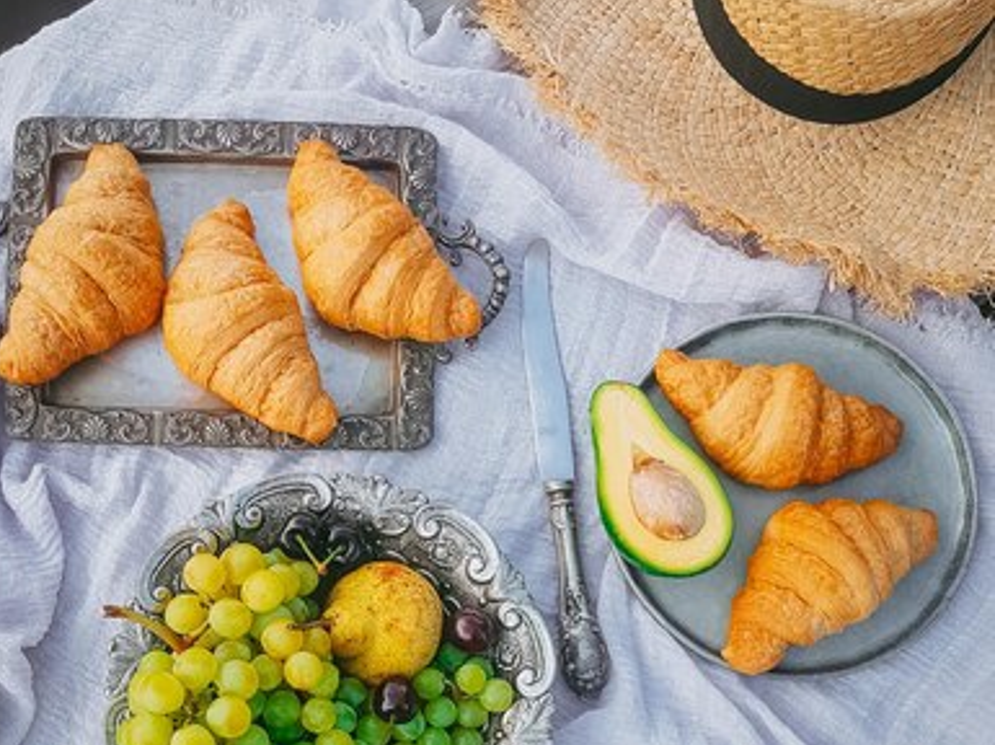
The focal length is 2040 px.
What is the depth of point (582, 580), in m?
1.07
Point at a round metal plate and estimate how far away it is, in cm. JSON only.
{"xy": [458, 583], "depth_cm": 100.1}
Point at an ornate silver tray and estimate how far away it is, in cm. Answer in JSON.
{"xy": [182, 195], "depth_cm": 109.4}
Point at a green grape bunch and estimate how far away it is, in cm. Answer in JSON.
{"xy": [288, 712], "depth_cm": 95.7}
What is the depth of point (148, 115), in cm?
110.3
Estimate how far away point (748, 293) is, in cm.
107.9
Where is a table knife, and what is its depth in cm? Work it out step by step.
Position in the image: (559, 477)
Opposite edges: (533, 244), (585, 694)
Size in the image = sqrt((585 - 533)^2 + (694 - 244)^2) = 453 px
True size: about 23.7 cm
Depth = focal length * true size / size in the image = 2040 * 23.7 / 453 = 106.7 cm
